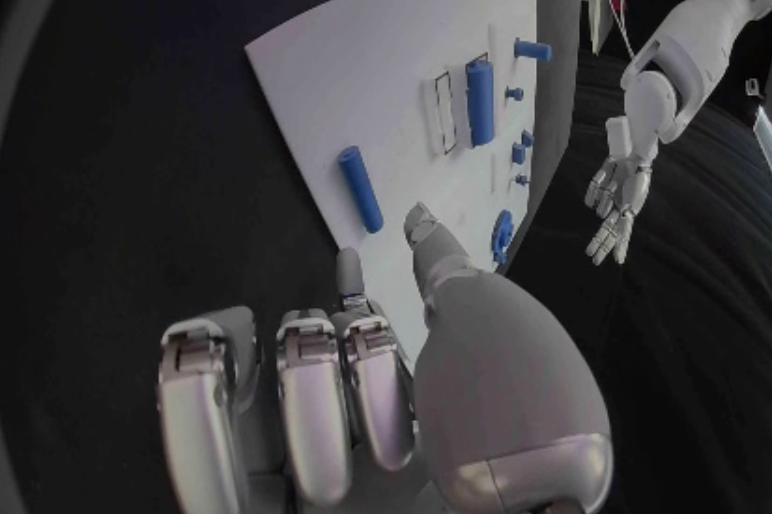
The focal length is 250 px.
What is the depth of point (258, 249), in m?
0.127
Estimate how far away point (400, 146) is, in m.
0.183
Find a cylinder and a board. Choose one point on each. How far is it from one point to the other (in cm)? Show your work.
Cylinder: at (363, 185), depth ~ 14.9 cm
Board: at (356, 62), depth ~ 12.9 cm
Difference in the image plane ~ 6.1 cm
Depth difference = 14.9 - 12.9 = 2.0 cm
Total distance = sqrt(difference in the image plane**2 + depth difference**2) = sqrt(6.1**2 + 2.0**2) = 6.4 cm
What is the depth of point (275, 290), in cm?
14.4
